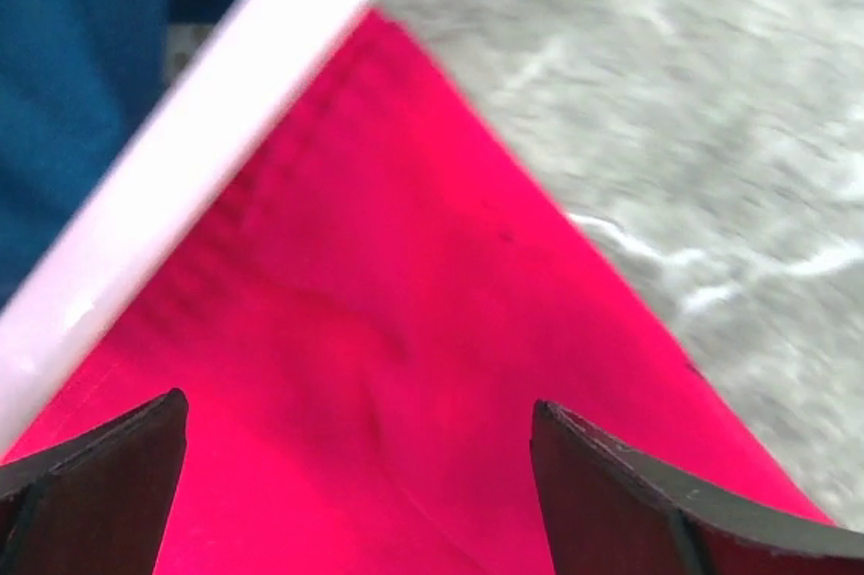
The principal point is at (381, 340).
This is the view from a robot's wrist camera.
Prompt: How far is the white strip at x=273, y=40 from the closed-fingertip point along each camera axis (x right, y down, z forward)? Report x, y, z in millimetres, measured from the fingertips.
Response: -11, -65, -57

